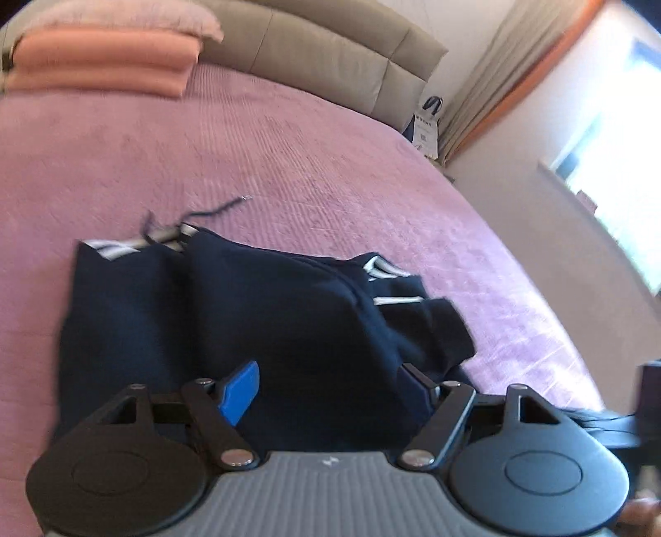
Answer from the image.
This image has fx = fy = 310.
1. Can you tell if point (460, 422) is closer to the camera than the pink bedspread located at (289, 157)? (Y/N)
Y.
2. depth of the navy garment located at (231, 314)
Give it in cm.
24.5 centimetres.
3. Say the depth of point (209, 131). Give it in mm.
579 millimetres.
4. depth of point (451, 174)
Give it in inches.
75.8 inches.
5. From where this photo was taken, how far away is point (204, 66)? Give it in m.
0.962 metres.
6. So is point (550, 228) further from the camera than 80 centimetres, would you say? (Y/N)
Y.
